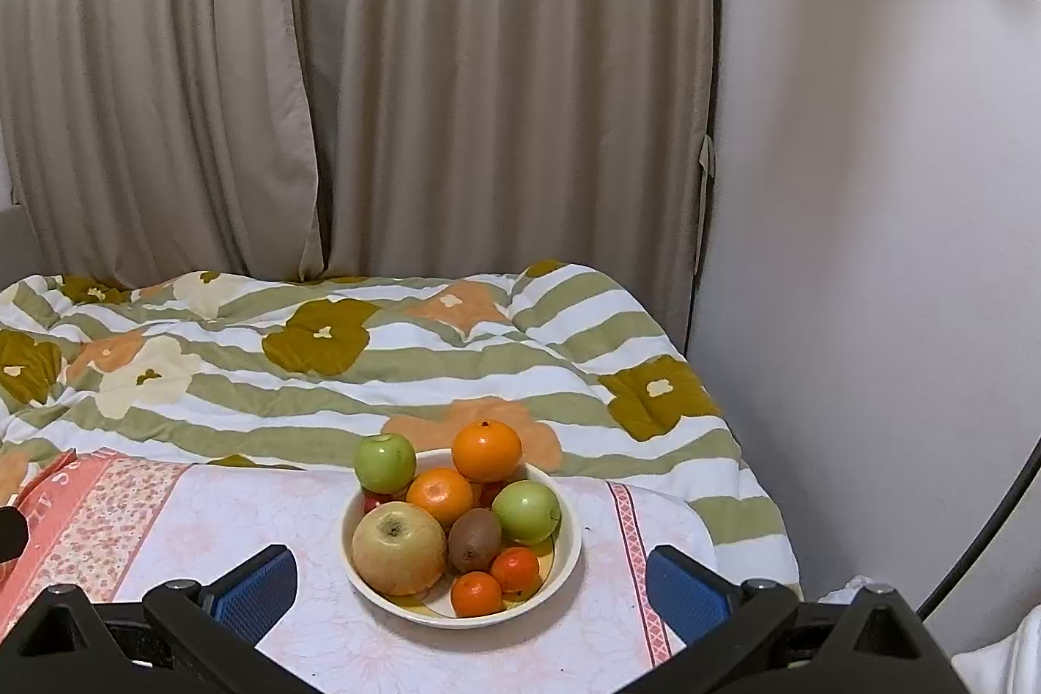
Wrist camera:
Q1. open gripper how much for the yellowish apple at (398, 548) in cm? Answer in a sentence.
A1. It's about 7.3 centimeters across.

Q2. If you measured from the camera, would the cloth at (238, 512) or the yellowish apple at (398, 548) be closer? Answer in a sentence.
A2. Pretty sure it's the yellowish apple.

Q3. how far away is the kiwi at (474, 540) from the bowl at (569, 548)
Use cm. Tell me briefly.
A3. Somewhere around 8.0 centimeters.

